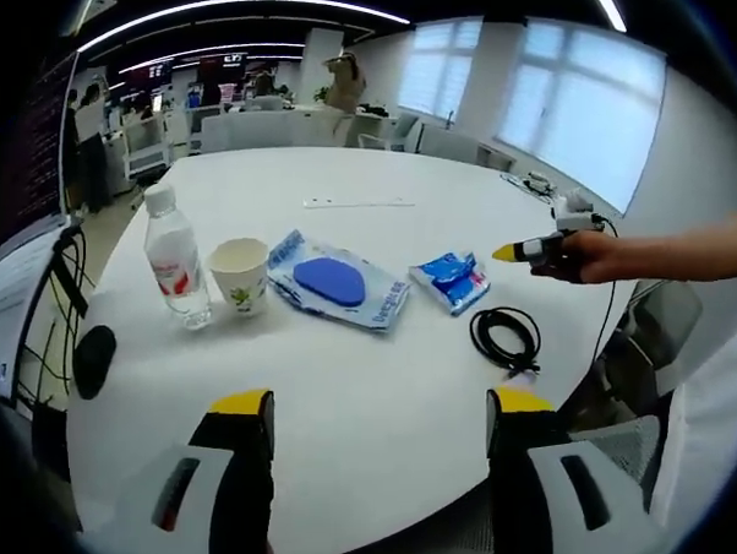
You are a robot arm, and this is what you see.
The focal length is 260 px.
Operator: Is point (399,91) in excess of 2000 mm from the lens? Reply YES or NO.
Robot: YES
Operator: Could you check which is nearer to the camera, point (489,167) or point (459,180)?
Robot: point (459,180)
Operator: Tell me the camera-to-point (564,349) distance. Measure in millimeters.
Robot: approx. 337 mm
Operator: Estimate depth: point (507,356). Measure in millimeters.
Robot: approx. 301 mm
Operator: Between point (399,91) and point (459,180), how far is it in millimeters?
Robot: approx. 3822 mm
